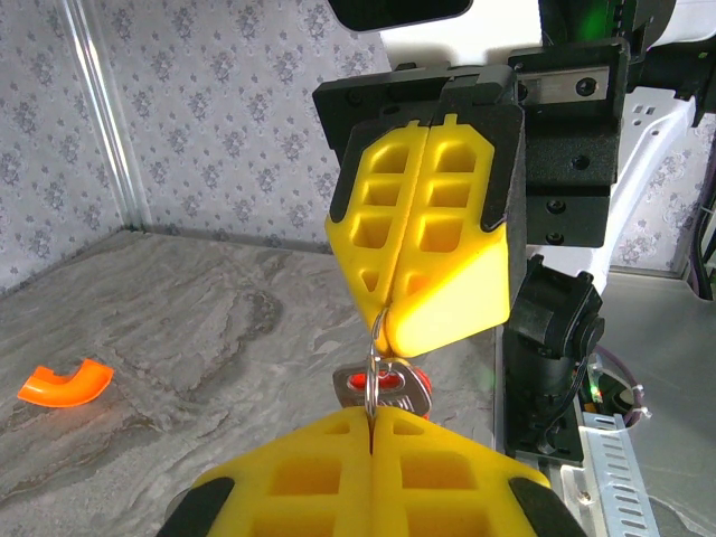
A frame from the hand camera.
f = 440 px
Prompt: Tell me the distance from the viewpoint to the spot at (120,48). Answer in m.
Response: Estimated at 0.76 metres.

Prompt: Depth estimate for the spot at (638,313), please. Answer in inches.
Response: Roughly 24 inches.

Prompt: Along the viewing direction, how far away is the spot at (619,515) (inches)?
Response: It's about 14 inches away.

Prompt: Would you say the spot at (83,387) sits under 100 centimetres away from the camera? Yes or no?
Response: yes

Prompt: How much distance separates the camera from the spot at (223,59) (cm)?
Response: I'd estimate 73 centimetres.

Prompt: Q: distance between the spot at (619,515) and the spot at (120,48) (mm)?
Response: I'd say 958 millimetres.

